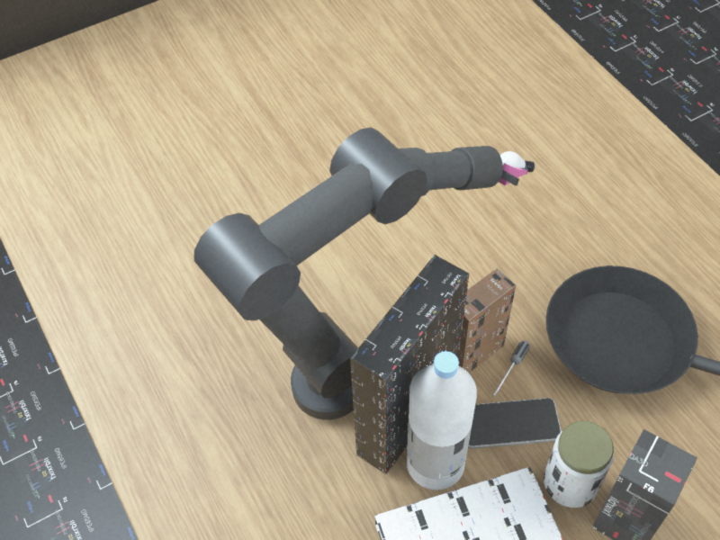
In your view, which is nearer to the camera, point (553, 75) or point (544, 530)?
point (544, 530)

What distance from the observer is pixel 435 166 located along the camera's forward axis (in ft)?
4.184

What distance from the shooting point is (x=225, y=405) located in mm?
1492

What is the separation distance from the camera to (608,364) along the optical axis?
1.513 m

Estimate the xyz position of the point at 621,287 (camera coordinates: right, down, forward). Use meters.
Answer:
(0.440, 0.030, 1.585)

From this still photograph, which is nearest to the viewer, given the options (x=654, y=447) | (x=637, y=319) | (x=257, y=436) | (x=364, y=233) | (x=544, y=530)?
(x=654, y=447)

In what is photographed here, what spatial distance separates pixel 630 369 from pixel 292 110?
81.9 centimetres

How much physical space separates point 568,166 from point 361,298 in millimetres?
483

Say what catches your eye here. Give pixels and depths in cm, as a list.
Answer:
- box (644,490): 119.5 cm
- jar (579,463): 127.9 cm

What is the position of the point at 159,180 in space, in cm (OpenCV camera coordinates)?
(-37.5, -16.8, 176.3)

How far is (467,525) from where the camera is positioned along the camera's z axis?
133.6cm

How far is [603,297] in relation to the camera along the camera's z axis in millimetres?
1587

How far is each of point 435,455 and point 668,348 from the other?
47.3 cm

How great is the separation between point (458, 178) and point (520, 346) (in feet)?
1.152

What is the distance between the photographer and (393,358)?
118.7 centimetres

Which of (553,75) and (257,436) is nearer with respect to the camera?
(257,436)

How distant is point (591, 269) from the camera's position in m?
1.570

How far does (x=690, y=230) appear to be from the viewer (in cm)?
166.7
